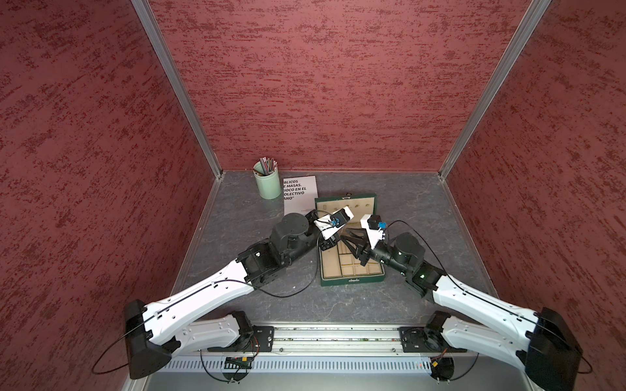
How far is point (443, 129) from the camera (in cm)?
107.6
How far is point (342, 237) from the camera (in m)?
0.702
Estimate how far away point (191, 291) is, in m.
0.439
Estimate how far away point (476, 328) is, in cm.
57.6
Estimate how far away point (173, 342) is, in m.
0.465
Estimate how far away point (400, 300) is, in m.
0.837
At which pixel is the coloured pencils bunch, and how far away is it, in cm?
(268, 166), 106.3 cm
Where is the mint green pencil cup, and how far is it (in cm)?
(269, 186), 108.7 cm
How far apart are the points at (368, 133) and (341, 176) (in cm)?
26.2
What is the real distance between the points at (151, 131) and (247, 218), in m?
0.480
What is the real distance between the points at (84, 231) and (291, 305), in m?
0.608
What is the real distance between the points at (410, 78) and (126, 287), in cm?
116.3
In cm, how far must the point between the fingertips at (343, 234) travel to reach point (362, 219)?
11.2
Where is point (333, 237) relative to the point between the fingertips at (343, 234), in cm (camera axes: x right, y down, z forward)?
-4.0, -1.9, -15.5
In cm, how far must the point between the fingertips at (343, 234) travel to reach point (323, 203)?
19.0
